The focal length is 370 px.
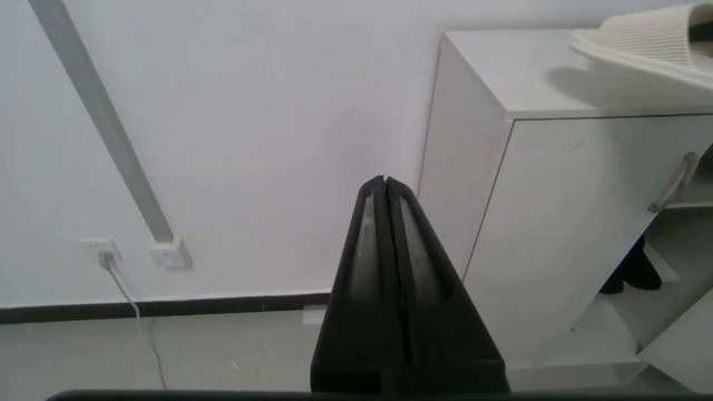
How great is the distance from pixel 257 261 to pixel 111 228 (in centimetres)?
29.5

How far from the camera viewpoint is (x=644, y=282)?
634 millimetres

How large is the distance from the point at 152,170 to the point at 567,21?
2.325 feet

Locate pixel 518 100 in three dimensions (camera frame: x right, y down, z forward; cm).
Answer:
(15.0, -9.6, 33.6)

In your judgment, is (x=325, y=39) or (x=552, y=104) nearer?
(x=552, y=104)

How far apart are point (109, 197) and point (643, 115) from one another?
802 mm

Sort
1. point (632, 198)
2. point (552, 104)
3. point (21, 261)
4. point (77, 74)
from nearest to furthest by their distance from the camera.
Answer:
point (552, 104) < point (632, 198) < point (77, 74) < point (21, 261)

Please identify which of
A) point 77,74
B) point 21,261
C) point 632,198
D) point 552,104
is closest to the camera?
point 552,104

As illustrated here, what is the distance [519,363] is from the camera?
28.58 inches

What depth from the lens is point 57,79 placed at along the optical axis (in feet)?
1.729

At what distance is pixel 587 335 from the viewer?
30.97 inches

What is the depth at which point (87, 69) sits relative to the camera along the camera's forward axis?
0.518 metres

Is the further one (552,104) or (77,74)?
(77,74)

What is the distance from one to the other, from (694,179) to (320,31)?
2.015 feet

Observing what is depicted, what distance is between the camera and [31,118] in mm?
565

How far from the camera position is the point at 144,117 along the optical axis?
57.4 centimetres

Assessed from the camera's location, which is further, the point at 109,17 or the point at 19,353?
the point at 19,353

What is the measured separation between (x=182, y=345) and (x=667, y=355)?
104.1 centimetres

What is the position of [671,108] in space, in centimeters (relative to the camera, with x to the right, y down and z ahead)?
(28.9, -8.8, 33.2)

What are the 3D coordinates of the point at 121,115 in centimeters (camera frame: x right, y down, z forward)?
(-36.8, -14.0, 57.0)

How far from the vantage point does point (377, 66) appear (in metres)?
0.552

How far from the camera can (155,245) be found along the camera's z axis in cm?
73.9

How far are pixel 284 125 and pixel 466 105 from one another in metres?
0.300
